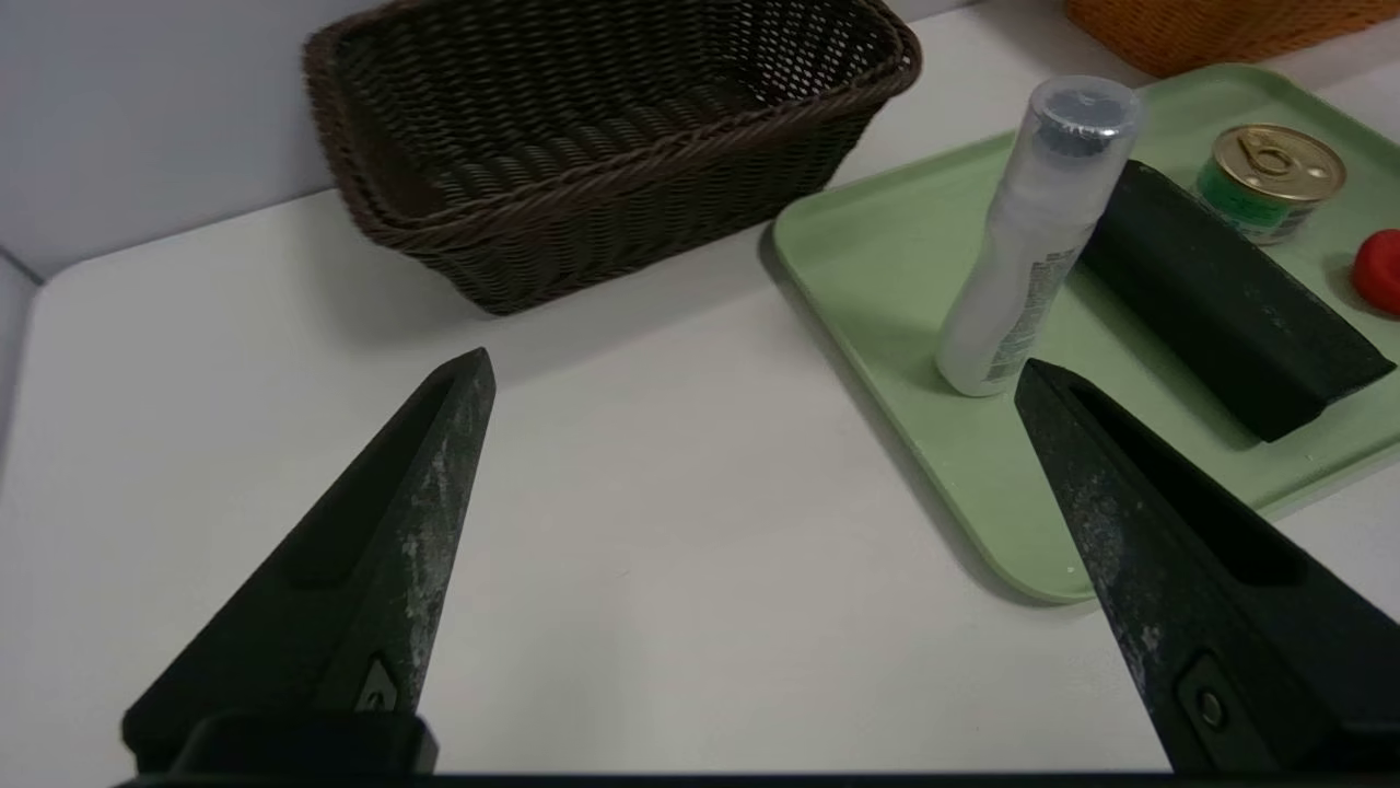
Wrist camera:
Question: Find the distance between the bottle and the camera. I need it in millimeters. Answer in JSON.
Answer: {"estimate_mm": 268}

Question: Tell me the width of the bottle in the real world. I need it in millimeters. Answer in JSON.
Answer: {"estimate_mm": 38}

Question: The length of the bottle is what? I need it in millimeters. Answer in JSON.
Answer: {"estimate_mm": 150}

